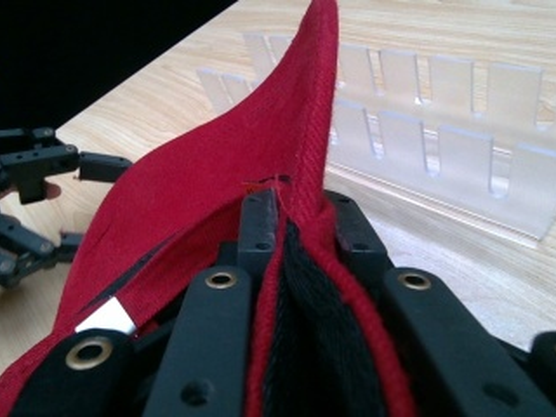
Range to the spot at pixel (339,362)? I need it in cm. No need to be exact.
6cm
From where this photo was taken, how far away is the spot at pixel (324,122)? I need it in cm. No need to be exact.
10cm
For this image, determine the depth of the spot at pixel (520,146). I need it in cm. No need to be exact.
19cm
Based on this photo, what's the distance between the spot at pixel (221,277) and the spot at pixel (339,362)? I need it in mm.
27mm
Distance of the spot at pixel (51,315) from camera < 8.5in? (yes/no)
no
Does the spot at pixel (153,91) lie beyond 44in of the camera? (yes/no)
no
